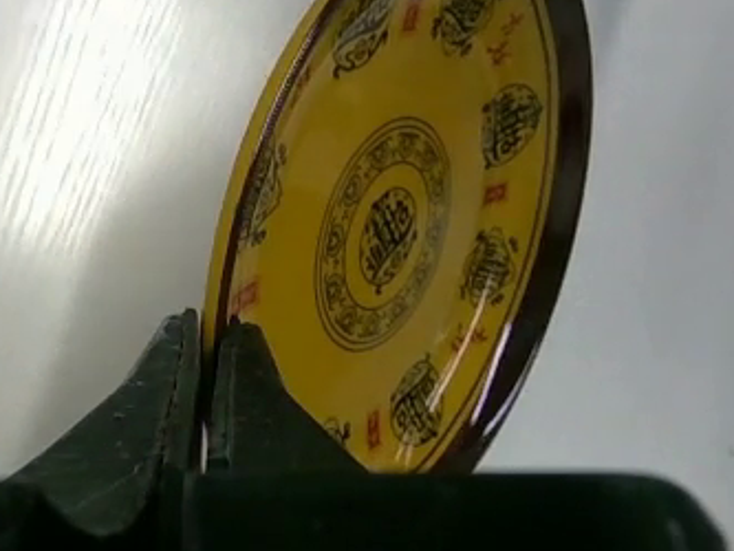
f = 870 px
Q: which one is more distant point <65, 338> or point <65, 463>
A: Point <65, 338>
Q: I wonder if point <258, 307> is further away from the camera than point <686, 104>. Answer yes or no.
A: No
Q: If I'm looking through this camera, how far away is point <719, 175>? (in mm) Roughly is fine.
A: Approx. 420 mm
Q: Compute the depth of point <89, 109> in camera coordinates. (in mm) Roughly is fine.
A: Approx. 306 mm
Q: What's the camera depth reading for point <549, 466>? (in mm) Roughly is fine.
A: Approx. 382 mm
Q: I need the actual distance from point <719, 175> to point <549, 466>, not the on-screen one. (in mm) Roughly is fine.
A: Approx. 158 mm
